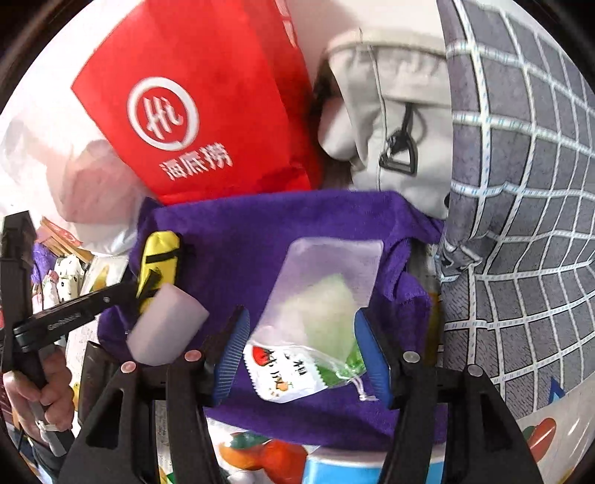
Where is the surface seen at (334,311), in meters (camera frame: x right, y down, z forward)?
(0.022, 0.041, 0.156)

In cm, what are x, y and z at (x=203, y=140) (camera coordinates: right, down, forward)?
(-9.2, -10.5, 18.2)

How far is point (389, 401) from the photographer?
0.061 m

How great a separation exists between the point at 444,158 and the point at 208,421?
303 mm

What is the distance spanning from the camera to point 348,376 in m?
0.132

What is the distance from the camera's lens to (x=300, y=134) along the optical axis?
18.9 cm

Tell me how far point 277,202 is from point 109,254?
12.65 inches

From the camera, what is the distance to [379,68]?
0.396 ft

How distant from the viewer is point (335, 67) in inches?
5.28

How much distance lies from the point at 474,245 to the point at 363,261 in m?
0.086

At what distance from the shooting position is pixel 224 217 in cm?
24.8

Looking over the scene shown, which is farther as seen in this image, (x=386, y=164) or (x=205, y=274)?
(x=205, y=274)

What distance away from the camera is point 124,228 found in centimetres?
27.2

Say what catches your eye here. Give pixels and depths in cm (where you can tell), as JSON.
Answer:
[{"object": "mesh bag", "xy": [327, 283]}, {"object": "little sauce packet", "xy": [282, 372], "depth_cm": 15.0}, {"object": "purple towel", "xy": [238, 238], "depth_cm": 24.7}]

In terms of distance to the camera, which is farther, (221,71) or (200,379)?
(221,71)

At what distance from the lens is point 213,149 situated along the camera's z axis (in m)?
0.191

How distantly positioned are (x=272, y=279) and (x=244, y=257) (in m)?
0.045

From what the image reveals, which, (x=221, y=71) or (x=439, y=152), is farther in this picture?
(x=439, y=152)
